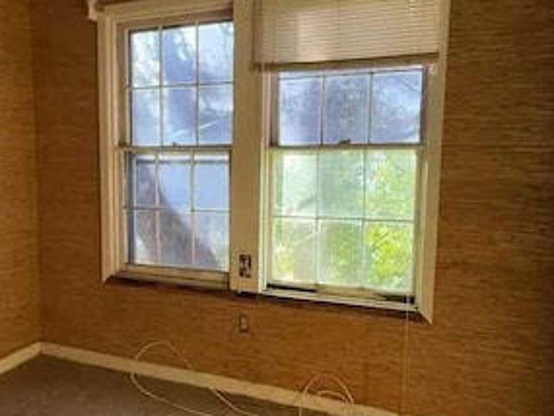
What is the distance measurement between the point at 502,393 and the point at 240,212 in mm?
1522

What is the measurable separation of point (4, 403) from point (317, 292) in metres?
1.80

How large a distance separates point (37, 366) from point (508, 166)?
2895 mm

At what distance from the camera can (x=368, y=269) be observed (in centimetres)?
268

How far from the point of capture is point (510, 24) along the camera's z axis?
229cm

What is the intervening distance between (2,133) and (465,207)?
2586 millimetres

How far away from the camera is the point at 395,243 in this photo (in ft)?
8.56

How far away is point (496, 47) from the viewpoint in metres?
2.32

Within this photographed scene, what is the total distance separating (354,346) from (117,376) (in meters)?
1.46

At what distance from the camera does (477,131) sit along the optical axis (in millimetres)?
2370

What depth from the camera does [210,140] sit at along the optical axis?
291 cm

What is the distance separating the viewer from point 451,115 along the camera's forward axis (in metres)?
2.40

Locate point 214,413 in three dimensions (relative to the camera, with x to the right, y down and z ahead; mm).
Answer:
(-344, 1083, 2653)

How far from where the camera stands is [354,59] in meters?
2.51

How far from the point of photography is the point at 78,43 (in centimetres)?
301

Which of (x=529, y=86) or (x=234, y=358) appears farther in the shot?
(x=234, y=358)

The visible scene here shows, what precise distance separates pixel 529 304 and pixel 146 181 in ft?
6.99

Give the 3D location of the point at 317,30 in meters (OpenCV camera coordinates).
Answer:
(0.18, -0.87, 2.56)

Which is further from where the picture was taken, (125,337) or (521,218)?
(125,337)

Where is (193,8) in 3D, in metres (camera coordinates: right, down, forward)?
(-0.48, -1.10, 2.81)

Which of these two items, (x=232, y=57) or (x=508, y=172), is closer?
(x=508, y=172)
